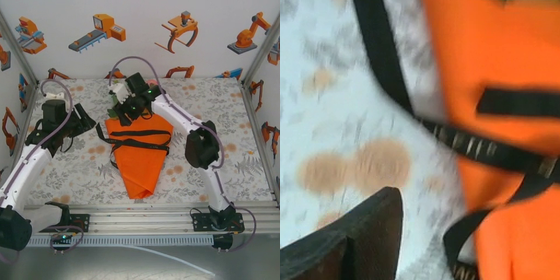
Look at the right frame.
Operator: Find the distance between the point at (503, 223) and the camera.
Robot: 33 cm.
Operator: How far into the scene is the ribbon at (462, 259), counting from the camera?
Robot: 35 cm.
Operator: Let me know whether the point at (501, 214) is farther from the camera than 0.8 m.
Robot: No.
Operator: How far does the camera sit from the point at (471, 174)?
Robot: 32 cm.
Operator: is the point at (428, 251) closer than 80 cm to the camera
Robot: Yes.
